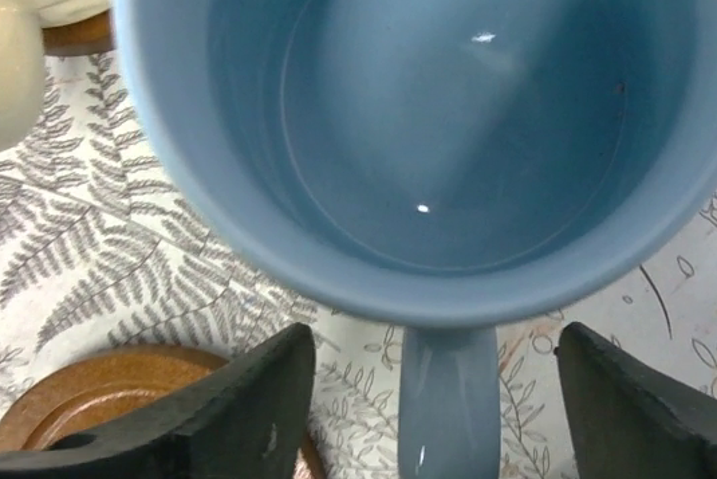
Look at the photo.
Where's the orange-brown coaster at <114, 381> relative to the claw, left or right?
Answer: In the photo, the orange-brown coaster at <114, 381> is found to the left of the gripper.
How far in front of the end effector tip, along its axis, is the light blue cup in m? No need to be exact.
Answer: Along where the gripper points, the separation between its tips and the light blue cup is 0.03 m.
